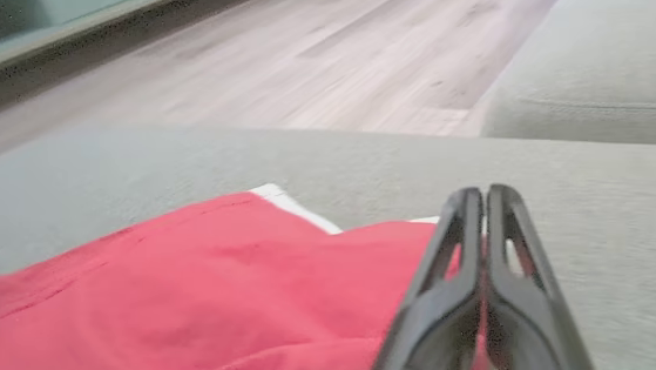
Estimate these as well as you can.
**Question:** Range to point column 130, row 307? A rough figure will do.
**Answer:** Approximately 22 centimetres.

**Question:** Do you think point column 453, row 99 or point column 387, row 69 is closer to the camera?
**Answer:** Point column 453, row 99, by the look of it.

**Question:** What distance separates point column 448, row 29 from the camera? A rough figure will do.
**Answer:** It's 181 centimetres away.

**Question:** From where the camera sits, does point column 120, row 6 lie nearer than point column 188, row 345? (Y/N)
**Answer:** N

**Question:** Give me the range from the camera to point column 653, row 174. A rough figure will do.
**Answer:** Roughly 30 centimetres.

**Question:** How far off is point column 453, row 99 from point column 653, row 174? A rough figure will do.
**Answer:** It's about 107 centimetres.

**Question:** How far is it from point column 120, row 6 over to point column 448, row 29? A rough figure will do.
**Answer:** They're about 119 centimetres apart.

